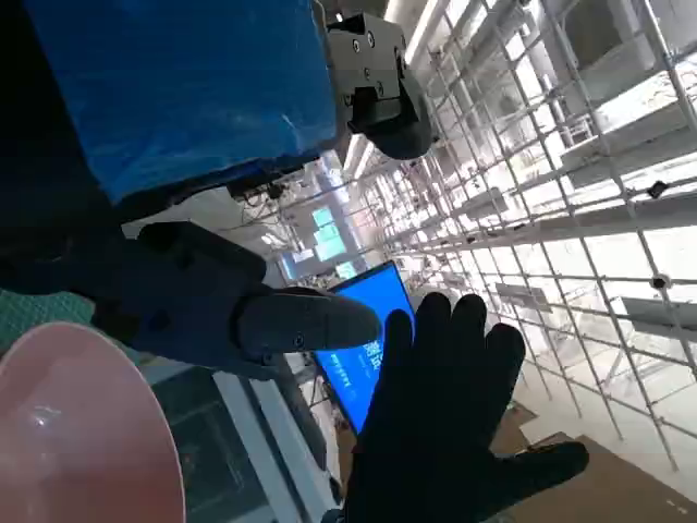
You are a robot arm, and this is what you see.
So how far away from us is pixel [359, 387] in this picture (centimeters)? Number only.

124.3

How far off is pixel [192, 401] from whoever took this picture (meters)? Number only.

1.130

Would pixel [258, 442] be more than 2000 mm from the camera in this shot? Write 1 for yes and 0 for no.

0

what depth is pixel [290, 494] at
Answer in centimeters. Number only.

113.5

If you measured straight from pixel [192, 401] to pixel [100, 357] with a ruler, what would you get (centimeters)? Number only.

88.1

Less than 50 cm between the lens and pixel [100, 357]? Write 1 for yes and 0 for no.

1

